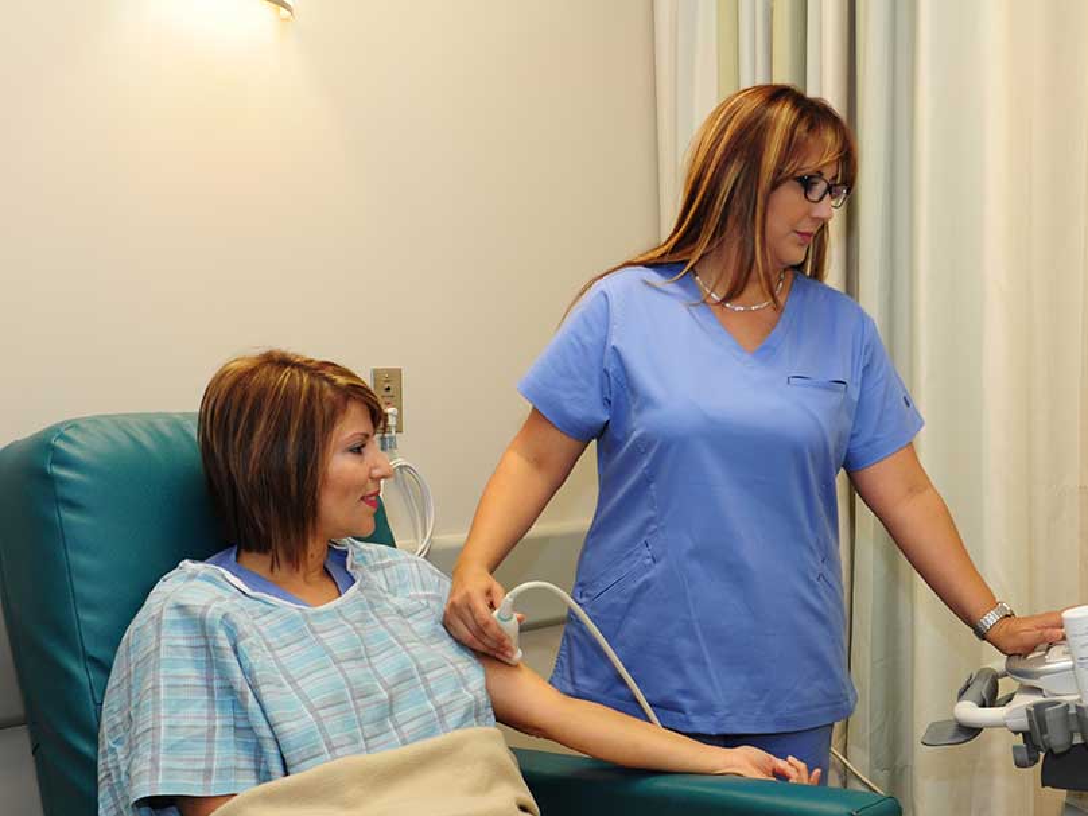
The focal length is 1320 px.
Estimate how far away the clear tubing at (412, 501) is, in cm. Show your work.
Edges: (397, 457), (426, 556)
Real size ≈ 17.2 cm
Size in the image = √((426 - 397)² + (556 - 457)²) = 103 px
Distance from the camera = focal length × real size / size in the image = 1320 × 17.2 / 103 = 220.4 cm
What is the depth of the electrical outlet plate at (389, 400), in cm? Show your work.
Edges: (395, 367), (397, 433)
Real size ≈ 11.0 cm
Size in the image = √((397 - 395)² + (433 - 367)²) = 66 px
Distance from the camera = focal length × real size / size in the image = 1320 × 11.0 / 66 = 220.0 cm
